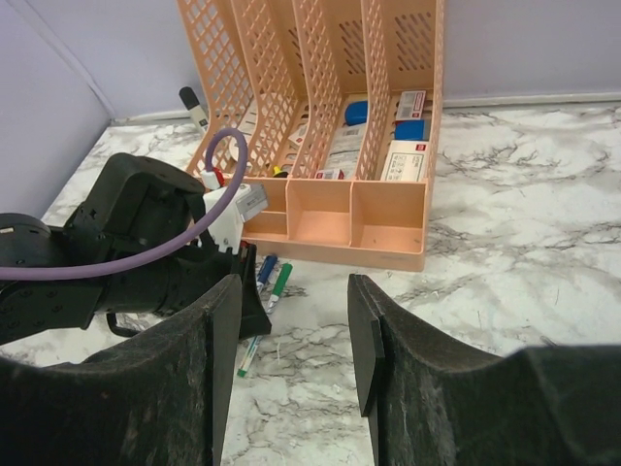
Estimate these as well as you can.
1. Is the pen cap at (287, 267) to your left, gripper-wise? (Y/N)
Y
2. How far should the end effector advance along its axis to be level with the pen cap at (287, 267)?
20.0 cm along the approach axis.
